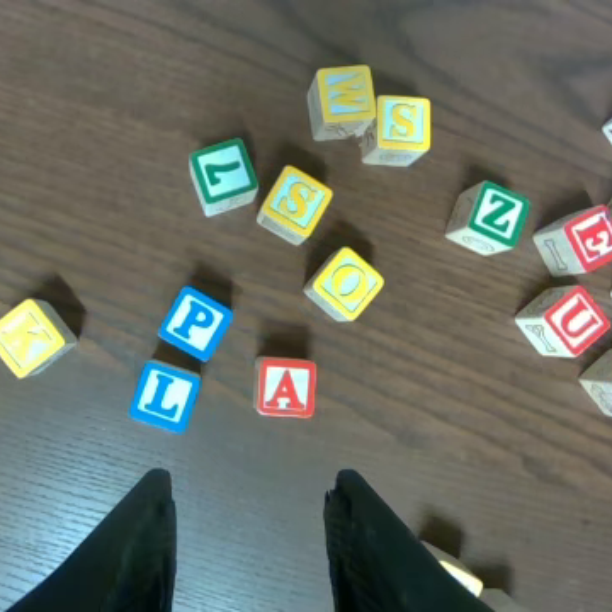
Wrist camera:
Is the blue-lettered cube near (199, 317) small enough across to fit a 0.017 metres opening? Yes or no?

No

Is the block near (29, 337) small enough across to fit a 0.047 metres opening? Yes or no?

Yes

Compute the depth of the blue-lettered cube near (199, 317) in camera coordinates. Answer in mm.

287 millimetres

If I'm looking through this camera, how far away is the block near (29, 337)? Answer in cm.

28.0 centimetres

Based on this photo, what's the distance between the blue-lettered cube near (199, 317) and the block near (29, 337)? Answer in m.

0.087 metres

